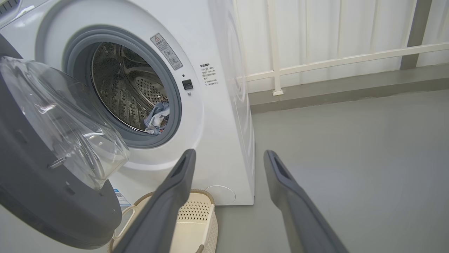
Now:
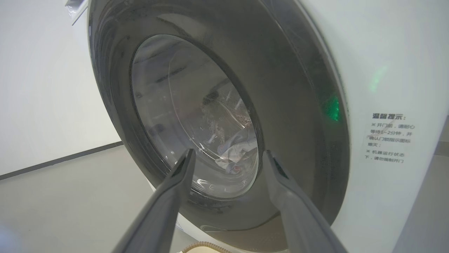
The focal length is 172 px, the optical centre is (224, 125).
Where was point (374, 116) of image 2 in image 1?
[200, 66]
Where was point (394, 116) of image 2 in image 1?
[206, 64]
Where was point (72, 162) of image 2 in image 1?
out of view
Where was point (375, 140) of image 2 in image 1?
[205, 76]
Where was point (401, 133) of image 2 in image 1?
[211, 70]
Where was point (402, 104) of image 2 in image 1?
[207, 59]
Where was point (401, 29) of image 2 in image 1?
[195, 32]
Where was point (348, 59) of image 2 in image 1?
[184, 45]
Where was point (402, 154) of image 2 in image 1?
[215, 80]
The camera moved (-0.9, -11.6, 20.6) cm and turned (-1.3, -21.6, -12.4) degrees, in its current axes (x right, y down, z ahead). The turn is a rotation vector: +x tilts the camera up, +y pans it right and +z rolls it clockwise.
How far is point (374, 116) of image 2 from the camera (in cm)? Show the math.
In image 1: (200, 66)
Lens distortion: small
Without the rotation = (200, 66) rotated by (1.3, 21.6, 12.4) degrees = (280, 63)
Shift in x = 280 - 374 = -94 px
Pixels from centre = 280 - 224 = 56 px
Depth = (focal length * move right - pixels from centre * move ahead) / shift = (172 * (-0.9) - 56 * 20.6) / (-94) = (-154.8 - 1153.6) / (-94) = -1308.4 / (-94) = 13.9 cm
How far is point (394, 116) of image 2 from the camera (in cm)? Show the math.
In image 1: (206, 64)
Lens distortion: too large to triangulate
Depth: about 12.8 cm
